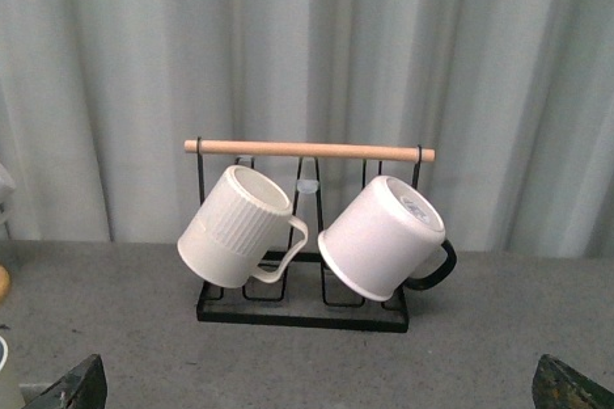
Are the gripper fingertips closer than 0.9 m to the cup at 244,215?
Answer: Yes.
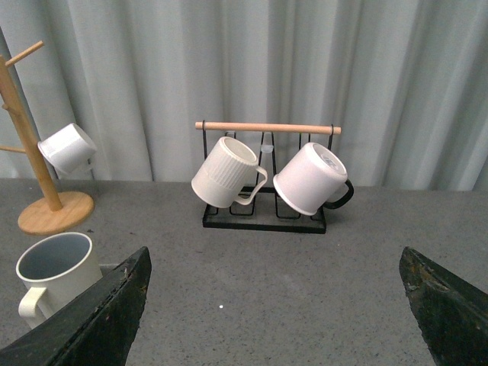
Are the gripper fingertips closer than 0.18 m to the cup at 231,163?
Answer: No.
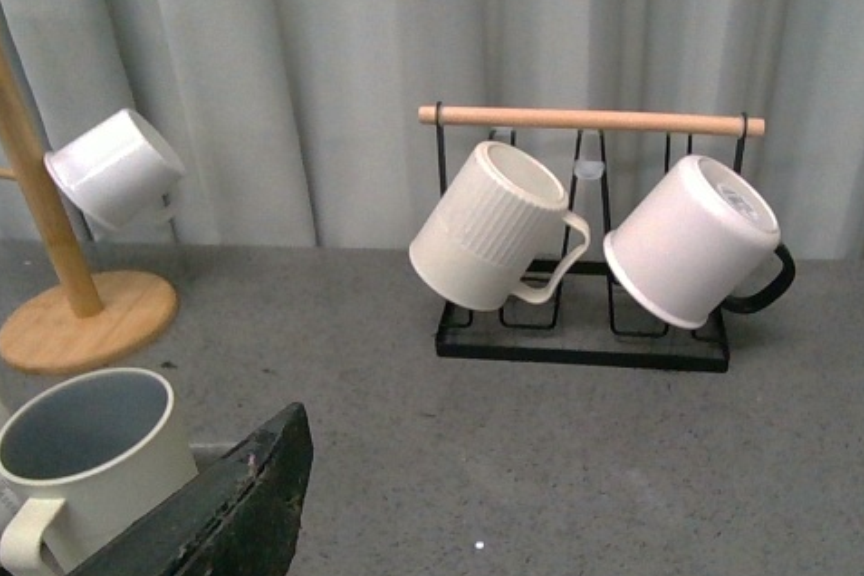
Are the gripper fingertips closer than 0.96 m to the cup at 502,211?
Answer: Yes.
